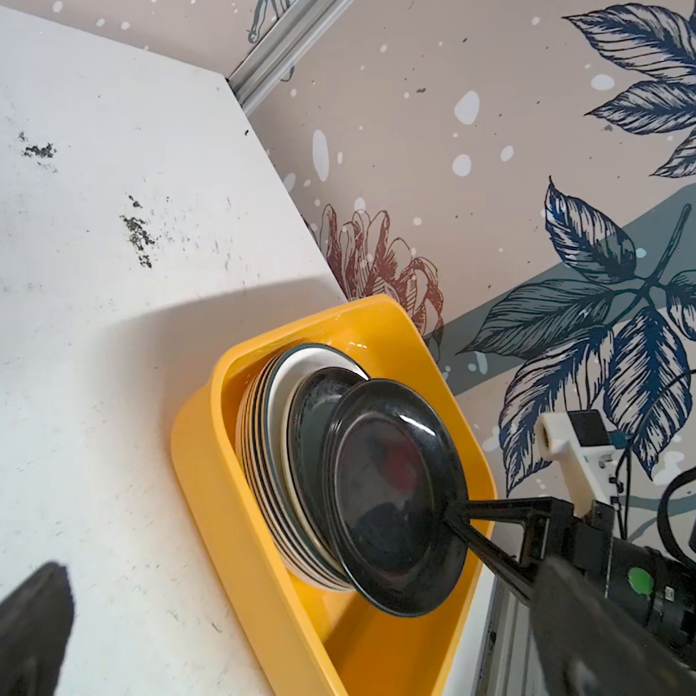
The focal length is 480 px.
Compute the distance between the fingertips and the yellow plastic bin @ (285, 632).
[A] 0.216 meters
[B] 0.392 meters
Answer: [A]
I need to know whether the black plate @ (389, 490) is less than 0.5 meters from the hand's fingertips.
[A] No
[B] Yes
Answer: [B]
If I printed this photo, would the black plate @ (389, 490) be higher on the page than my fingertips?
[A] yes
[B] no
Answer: [A]
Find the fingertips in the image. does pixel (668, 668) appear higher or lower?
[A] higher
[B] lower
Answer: [B]
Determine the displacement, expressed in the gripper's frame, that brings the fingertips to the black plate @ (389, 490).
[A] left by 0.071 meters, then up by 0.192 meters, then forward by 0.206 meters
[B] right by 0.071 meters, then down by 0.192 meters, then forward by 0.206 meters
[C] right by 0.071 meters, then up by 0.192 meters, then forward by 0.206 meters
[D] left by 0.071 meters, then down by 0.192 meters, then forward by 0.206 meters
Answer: [B]
